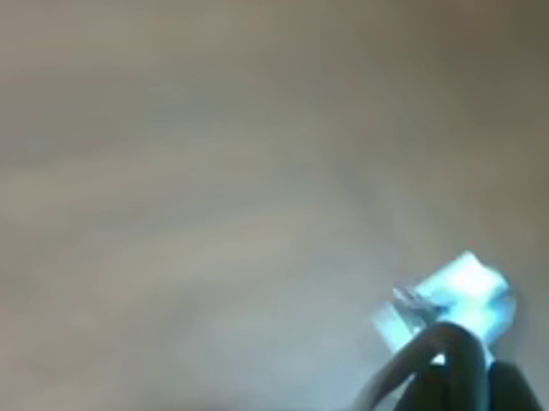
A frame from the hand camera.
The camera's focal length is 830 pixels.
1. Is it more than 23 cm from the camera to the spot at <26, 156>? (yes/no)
yes
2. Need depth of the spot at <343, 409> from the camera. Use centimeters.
~45.6 cm
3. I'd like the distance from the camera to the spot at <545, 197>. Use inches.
~24.0 in
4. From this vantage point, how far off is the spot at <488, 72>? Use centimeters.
~64.5 cm
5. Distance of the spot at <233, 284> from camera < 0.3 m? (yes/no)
no
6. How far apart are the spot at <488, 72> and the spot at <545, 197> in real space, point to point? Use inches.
~4.5 in
